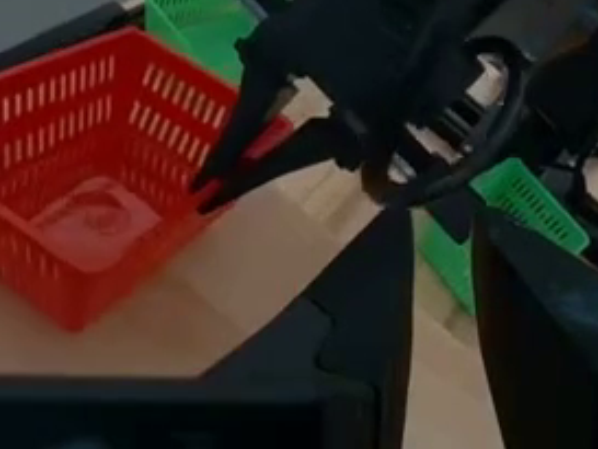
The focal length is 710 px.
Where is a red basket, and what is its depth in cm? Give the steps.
Pixel: (53, 154)
Edges: (37, 60), (126, 293)
Size in the image = √((126 − 37)² + (293 − 60)²) = 249 px
Actual size ≈ 12.0 cm
Depth = focal length × actual size / size in the image = 710 × 12.0 / 249 = 34.2 cm
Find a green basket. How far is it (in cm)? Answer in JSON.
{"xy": [504, 187], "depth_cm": 74.6}
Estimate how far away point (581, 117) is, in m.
0.717
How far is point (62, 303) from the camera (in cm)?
30.9
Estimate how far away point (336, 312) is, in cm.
7.0
